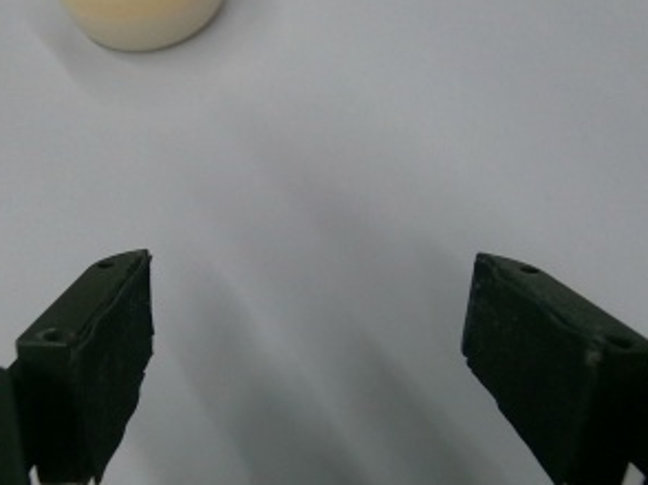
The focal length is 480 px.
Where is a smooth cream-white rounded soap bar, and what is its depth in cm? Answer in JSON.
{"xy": [137, 16], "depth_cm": 16.5}
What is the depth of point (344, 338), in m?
0.128
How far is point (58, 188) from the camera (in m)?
0.157
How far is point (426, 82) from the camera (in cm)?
16.6
